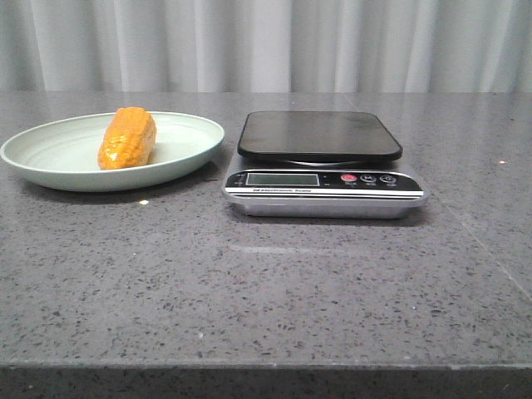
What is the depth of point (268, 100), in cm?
77.4
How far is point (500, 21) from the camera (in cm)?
71.4
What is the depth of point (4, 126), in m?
0.80
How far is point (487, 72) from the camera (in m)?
0.75
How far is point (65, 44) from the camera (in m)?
0.75
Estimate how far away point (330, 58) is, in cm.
79.0
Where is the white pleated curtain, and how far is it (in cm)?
(46, 46), 73.6 cm
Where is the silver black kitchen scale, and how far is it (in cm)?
(319, 165), 33.1 cm
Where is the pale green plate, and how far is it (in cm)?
(63, 153), 42.5 cm
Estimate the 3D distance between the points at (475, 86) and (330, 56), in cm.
28.1
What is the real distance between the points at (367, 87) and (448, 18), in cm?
19.8
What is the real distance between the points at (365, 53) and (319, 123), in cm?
15.7
